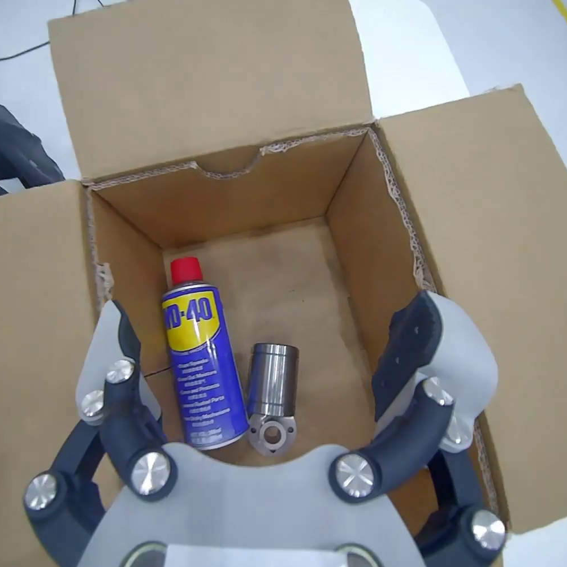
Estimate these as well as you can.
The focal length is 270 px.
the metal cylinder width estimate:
5.0 cm
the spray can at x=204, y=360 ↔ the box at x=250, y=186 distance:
17.2 cm
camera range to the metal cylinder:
27.1 cm
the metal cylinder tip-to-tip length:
12.1 cm
